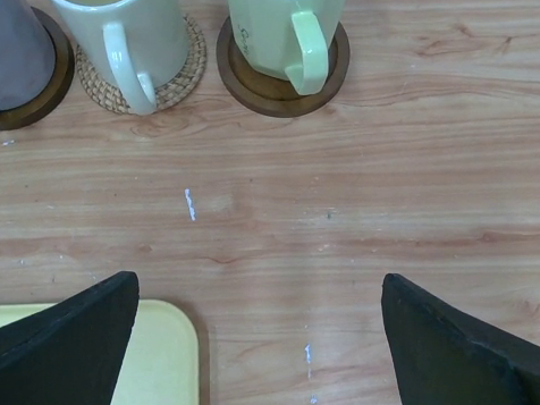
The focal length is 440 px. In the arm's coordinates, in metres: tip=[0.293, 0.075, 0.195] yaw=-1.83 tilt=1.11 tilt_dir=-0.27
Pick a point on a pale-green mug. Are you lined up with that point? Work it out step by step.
Pale-green mug: pixel (286, 2)
Where the gripper would land if lowered vertically: (263, 313)
Error right in the picture ~ 0.013 m
Error up in the picture ~ 0.166 m
Picture right, in the arm's axes = (cos(yaw), sin(yaw)) = (cos(-1.83), sin(-1.83)) = (-0.256, -0.967)
Picture up, in the arm's axes = (-sin(yaw), cos(yaw)) = (0.967, -0.256)
Move = error right * picture right + error up * picture up = 0.013 * (-0.256, -0.967) + 0.166 * (0.967, -0.256) = (0.157, -0.055) m
Target = tip + move = (0.293, 0.075) + (0.157, -0.055) = (0.450, 0.020) m
Length of the move = sqrt(0.157**2 + (-0.055)**2) = 0.166 m
Lined up (within 0.02 m)? 0.166 >= 0.02, so no
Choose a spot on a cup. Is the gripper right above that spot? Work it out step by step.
Cup: pixel (117, 3)
Where the gripper would land if lowered vertically: (263, 313)
Error right in the picture ~ -0.087 m
Error up in the picture ~ 0.176 m
Picture right, in the arm's axes = (cos(yaw), sin(yaw)) = (cos(-1.83), sin(-1.83)) = (-0.256, -0.967)
Picture up, in the arm's axes = (-sin(yaw), cos(yaw)) = (0.967, -0.256)
Move = error right * picture right + error up * picture up = -0.087 * (-0.256, -0.967) + 0.176 * (0.967, -0.256) = (0.192, 0.039) m
Target = tip + move = (0.293, 0.075) + (0.192, 0.039) = (0.485, 0.114) m
Length of the move = sqrt(0.192**2 + 0.039**2) = 0.196 m
Lined up (within 0.02 m)? 0.196 >= 0.02, so no
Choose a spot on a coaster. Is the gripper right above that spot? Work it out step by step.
Coaster: pixel (178, 89)
Where the gripper would land if lowered vertically: (263, 313)
Error right in the picture ~ -0.069 m
Error up in the picture ~ 0.178 m
Picture right, in the arm's axes = (cos(yaw), sin(yaw)) = (cos(-1.83), sin(-1.83)) = (-0.256, -0.967)
Picture up, in the arm's axes = (-sin(yaw), cos(yaw)) = (0.967, -0.256)
Move = error right * picture right + error up * picture up = -0.069 * (-0.256, -0.967) + 0.178 * (0.967, -0.256) = (0.190, 0.021) m
Target = tip + move = (0.293, 0.075) + (0.190, 0.021) = (0.483, 0.096) m
Length of the move = sqrt(0.190**2 + 0.021**2) = 0.191 m
Lined up (within 0.02 m)? 0.191 >= 0.02, so no
